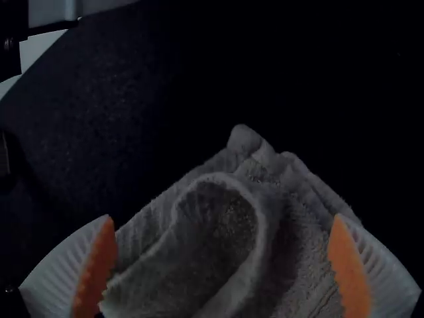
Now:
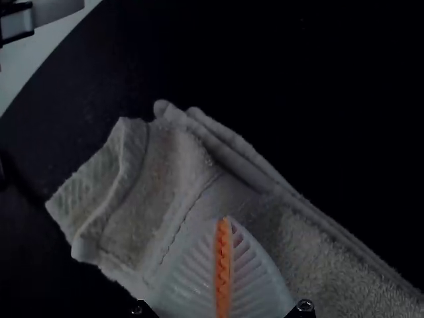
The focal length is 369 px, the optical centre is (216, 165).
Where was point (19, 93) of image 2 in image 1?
[35, 63]
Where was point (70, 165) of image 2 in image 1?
[95, 172]
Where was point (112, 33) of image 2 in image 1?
[157, 13]
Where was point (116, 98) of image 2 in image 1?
[161, 98]
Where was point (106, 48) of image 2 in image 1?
[149, 29]
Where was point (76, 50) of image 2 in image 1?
[109, 25]
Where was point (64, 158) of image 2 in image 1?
[87, 160]
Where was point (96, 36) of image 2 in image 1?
[135, 12]
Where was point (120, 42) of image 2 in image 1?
[167, 25]
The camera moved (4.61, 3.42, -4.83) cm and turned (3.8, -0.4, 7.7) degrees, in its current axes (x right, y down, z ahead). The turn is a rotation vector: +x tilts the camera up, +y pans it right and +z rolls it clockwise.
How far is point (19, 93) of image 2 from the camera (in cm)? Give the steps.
Same point in image 1: (35, 63)
Lens distortion: too large to triangulate
Depth by eye ≈ 44.6 cm
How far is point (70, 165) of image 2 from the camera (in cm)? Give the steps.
Same point in image 1: (95, 172)
Lens distortion: too large to triangulate
Depth by eye ≈ 30.8 cm
